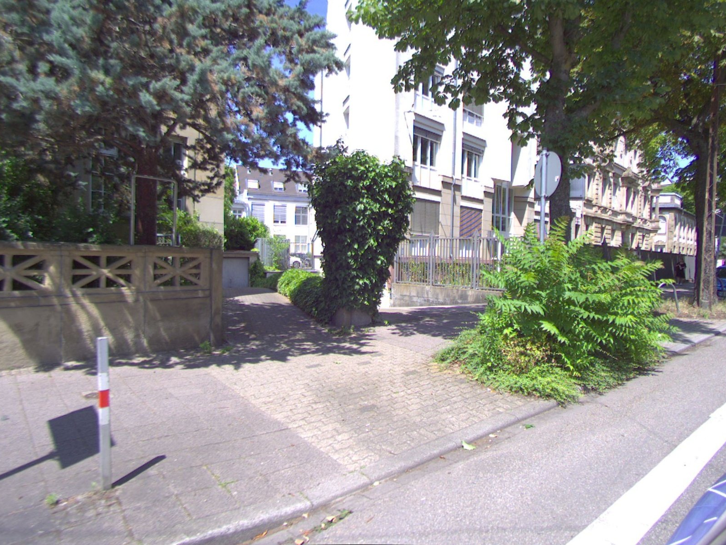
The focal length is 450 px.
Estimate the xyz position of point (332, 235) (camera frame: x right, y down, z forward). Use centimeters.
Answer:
(-57, -66, 833)

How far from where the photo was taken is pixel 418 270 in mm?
17941

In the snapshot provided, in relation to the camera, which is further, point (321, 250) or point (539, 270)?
point (321, 250)

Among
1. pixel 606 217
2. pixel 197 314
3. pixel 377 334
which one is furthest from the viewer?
pixel 606 217

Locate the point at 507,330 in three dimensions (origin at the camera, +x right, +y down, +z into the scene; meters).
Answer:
(1.85, 0.72, 5.79)

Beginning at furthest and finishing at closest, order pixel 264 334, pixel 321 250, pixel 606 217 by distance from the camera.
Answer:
1. pixel 606 217
2. pixel 321 250
3. pixel 264 334

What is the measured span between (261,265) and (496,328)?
25408 mm

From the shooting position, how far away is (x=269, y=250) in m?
31.3

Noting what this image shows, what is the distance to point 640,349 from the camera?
22.3 ft

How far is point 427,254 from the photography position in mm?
20242

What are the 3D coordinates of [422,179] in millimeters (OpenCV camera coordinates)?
(2646, -3971, 19974)

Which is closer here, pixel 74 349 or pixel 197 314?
pixel 74 349

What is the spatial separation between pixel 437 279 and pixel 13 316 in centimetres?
1722

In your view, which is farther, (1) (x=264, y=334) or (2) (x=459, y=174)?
(2) (x=459, y=174)

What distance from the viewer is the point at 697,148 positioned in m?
13.8

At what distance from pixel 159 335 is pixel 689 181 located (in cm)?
2771

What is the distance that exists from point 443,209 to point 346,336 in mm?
14236

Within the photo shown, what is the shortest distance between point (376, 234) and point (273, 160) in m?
2.91

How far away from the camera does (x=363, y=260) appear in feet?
27.1

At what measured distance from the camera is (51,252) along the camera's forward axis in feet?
17.1

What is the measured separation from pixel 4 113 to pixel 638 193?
49410mm

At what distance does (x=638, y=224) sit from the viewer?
43.4 meters

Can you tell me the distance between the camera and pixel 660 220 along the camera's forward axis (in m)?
46.5
